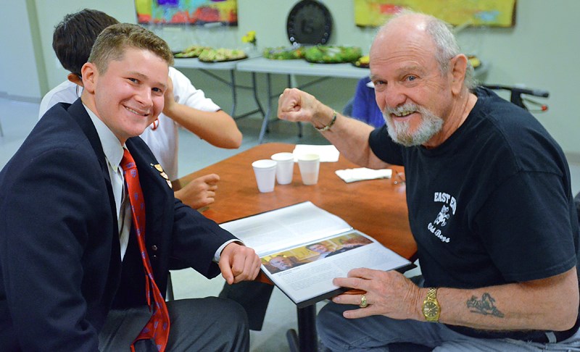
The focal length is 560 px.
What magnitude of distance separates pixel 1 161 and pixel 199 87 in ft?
7.41

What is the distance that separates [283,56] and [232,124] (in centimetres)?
296

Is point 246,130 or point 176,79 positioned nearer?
point 176,79

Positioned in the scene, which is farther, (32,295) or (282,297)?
(282,297)

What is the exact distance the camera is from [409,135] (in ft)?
4.77

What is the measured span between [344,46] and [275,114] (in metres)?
1.14

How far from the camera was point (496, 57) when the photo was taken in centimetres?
452

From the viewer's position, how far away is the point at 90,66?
137 centimetres

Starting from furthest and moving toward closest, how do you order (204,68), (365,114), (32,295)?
(204,68), (365,114), (32,295)

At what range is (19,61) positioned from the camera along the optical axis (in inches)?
297

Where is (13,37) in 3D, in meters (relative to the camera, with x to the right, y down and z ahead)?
(-3.68, -1.85, 7.52)

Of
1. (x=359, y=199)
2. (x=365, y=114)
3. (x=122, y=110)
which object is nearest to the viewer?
(x=122, y=110)

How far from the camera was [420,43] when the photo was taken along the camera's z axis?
139 centimetres

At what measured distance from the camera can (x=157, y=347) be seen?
1.47 m

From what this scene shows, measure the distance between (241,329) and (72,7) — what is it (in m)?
6.65

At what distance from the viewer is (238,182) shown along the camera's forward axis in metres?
2.01

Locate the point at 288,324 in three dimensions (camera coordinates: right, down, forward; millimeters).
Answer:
(-8, 654, 2490)

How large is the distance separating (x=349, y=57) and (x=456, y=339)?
355 centimetres

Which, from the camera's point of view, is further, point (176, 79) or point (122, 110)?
point (176, 79)

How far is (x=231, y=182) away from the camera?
2.01 m

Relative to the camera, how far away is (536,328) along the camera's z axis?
1.26 meters

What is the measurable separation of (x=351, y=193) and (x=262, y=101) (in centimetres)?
422

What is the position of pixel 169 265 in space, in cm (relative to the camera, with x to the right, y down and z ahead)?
(-35, 26, 165)
